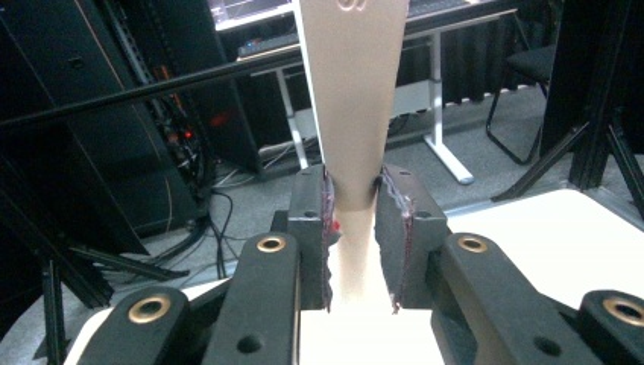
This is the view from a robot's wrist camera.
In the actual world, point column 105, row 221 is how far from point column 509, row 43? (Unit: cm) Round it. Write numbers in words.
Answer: Two hundred forty-seven centimetres.
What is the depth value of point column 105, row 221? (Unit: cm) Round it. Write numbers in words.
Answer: One hundred nineteen centimetres.
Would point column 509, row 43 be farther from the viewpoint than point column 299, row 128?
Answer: Yep.
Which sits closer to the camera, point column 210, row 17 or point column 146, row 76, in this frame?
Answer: Point column 210, row 17.
